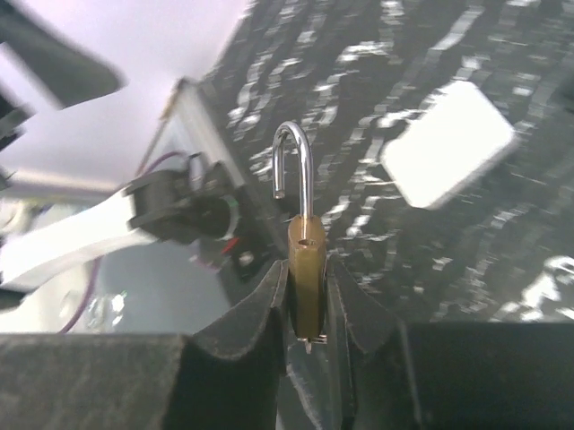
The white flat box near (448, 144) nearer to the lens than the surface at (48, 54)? no
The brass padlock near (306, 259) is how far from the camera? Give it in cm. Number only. 12.4
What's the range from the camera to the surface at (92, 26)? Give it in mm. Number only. 614
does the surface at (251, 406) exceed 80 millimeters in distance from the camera no
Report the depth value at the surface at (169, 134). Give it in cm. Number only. 77.5
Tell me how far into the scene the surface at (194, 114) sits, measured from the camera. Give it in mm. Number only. 713
